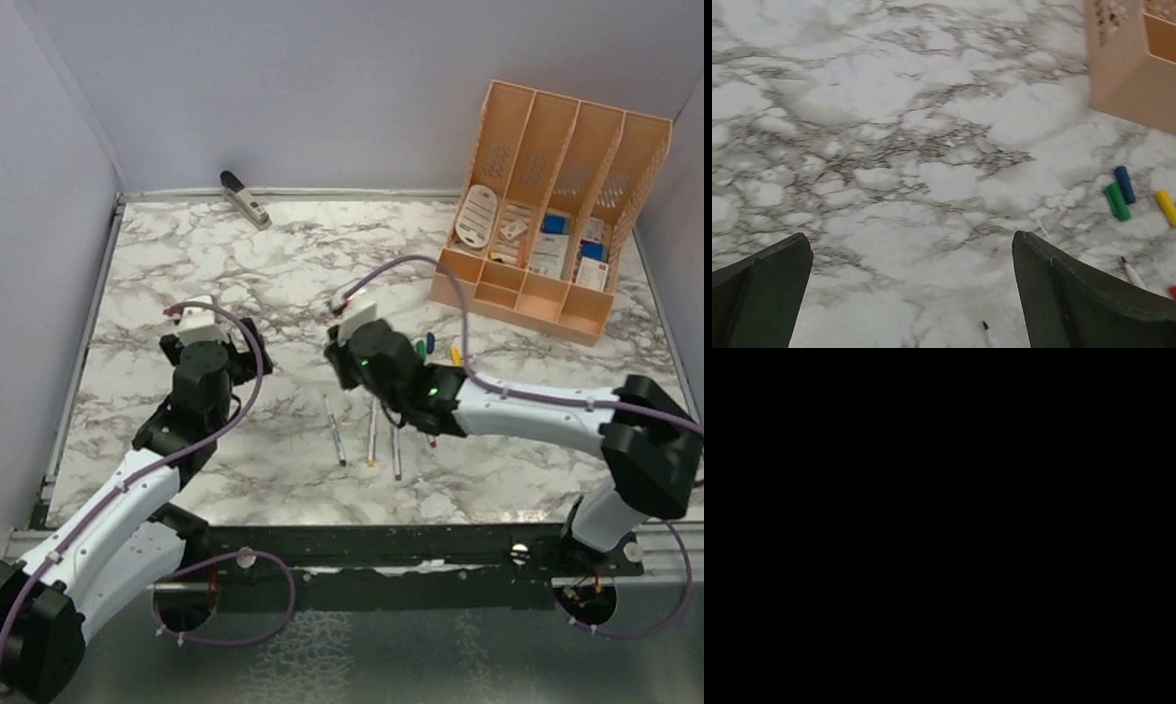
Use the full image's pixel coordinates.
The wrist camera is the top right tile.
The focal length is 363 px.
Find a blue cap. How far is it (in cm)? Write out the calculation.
Location: (1125, 184)
Opposite edges: (1118, 166), (1131, 204)
Span in the image = √((1131 - 1118)² + (204 - 166)²) = 40 px
Actual span ≈ 4.4 cm
Distance from the camera = focal length × actual span / span in the image = 363 × 4.4 / 40 = 39.9 cm
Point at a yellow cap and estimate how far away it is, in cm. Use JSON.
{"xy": [1170, 207], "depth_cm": 38.1}
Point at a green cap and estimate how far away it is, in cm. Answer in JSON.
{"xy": [1118, 202], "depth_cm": 36.8}
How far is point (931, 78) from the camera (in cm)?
38.7
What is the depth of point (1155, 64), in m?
0.36
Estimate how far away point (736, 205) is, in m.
0.28
